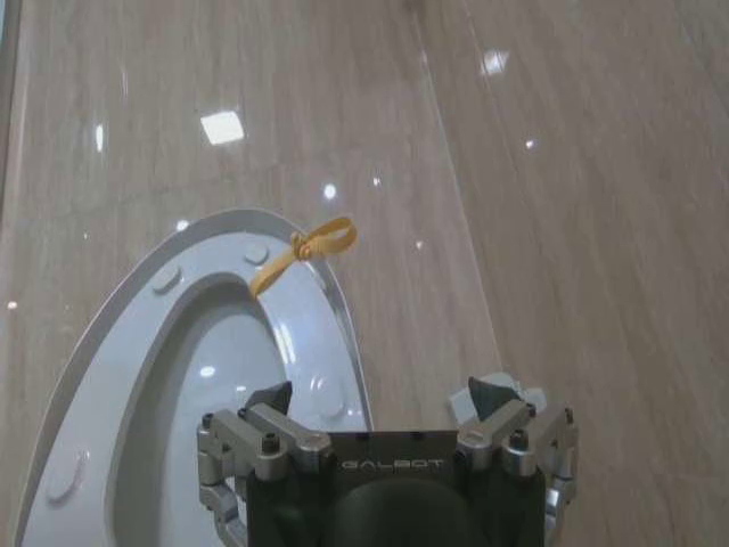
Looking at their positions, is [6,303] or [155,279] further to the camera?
[6,303]

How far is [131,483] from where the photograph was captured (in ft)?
1.434

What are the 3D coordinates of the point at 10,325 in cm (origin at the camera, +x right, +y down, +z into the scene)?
(-67.4, 5.9, 68.9)

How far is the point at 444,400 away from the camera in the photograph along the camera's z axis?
25.71 inches

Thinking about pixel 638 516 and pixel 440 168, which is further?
pixel 440 168

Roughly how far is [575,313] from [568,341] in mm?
34

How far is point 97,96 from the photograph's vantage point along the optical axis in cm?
86.1

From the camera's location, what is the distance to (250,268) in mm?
528

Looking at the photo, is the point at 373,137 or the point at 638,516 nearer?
the point at 638,516

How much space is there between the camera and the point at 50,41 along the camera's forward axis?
2.995ft

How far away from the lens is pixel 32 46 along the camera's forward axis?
90.7cm

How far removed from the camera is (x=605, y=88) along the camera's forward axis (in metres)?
0.338

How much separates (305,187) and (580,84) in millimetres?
542

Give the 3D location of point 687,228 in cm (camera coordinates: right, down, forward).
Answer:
(24.6, -3.2, 27.8)

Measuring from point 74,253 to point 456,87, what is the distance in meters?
0.799

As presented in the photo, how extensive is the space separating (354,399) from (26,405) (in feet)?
2.109

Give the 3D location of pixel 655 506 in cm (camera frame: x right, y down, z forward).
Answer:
(27.8, 16.1, 35.0)

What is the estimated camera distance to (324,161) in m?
0.806

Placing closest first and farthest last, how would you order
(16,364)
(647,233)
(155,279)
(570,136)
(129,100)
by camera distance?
(647,233), (570,136), (155,279), (16,364), (129,100)

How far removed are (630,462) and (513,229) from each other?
0.277 meters

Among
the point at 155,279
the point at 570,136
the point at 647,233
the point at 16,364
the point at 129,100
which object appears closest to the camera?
the point at 647,233

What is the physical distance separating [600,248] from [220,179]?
2.330ft

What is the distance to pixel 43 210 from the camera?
76.2 centimetres
